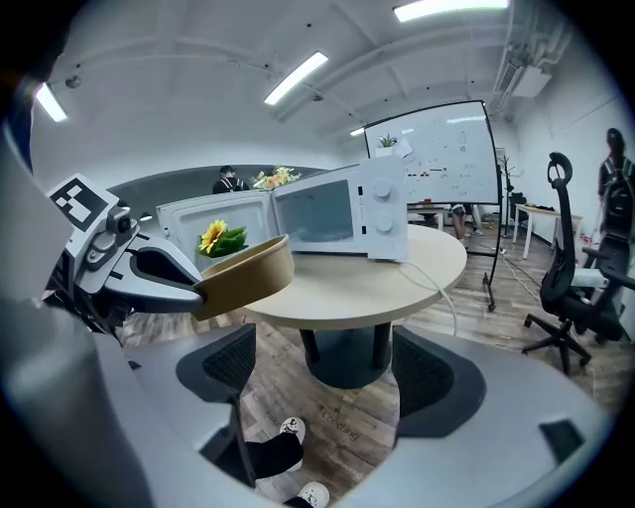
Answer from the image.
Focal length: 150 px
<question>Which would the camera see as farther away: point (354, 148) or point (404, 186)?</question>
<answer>Point (354, 148)</answer>
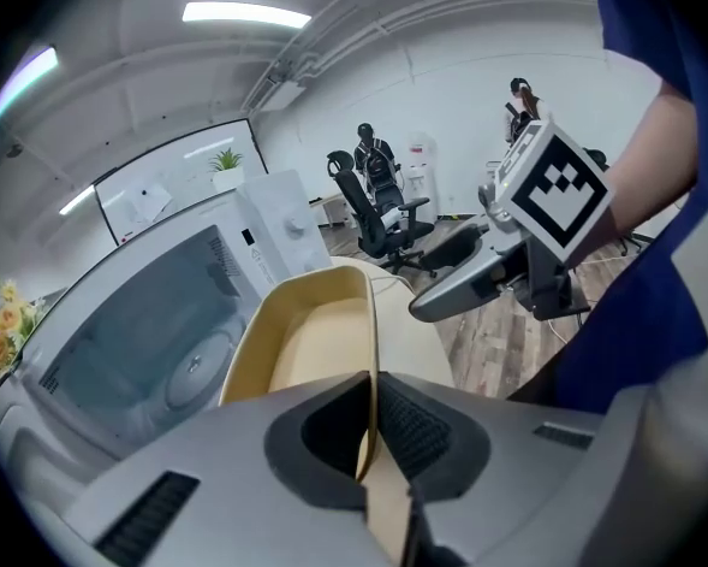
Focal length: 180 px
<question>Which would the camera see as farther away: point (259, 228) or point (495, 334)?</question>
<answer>Point (495, 334)</answer>
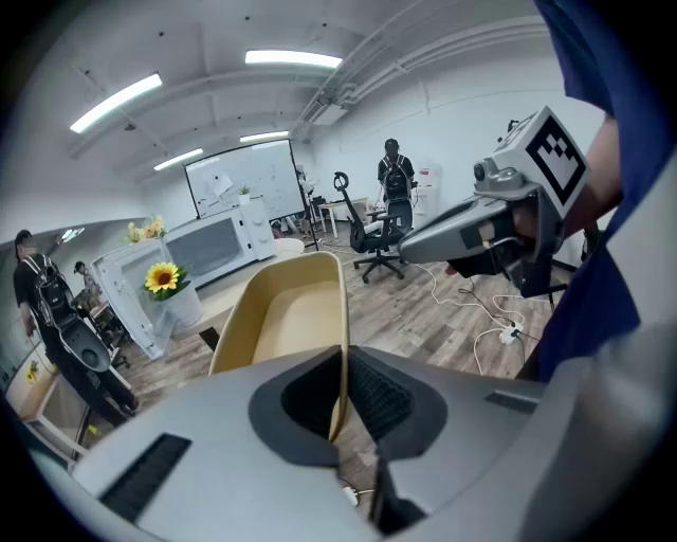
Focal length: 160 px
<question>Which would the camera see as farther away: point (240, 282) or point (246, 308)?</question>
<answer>Point (240, 282)</answer>
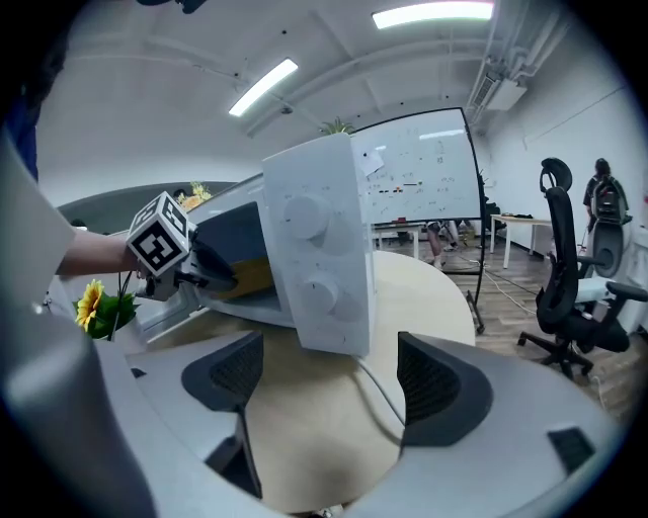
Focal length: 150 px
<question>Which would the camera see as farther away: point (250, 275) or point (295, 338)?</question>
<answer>Point (250, 275)</answer>
